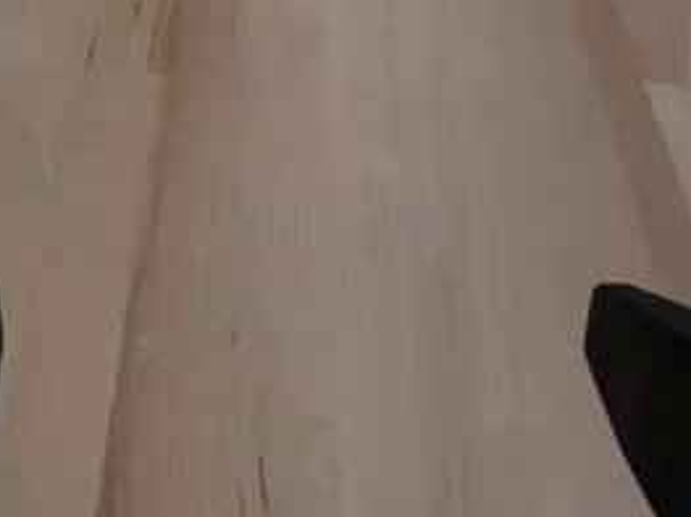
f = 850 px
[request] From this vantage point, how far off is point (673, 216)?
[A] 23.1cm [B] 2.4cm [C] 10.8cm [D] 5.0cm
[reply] [A]
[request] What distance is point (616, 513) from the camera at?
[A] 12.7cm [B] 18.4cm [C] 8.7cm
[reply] [B]
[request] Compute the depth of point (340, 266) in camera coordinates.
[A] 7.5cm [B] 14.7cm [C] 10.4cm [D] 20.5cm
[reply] [D]
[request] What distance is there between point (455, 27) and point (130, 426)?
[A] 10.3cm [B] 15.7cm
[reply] [B]
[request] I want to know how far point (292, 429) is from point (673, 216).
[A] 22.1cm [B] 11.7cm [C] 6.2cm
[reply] [B]
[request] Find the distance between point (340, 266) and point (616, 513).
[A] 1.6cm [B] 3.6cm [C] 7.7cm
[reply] [C]
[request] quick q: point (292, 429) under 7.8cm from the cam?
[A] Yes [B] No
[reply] [B]
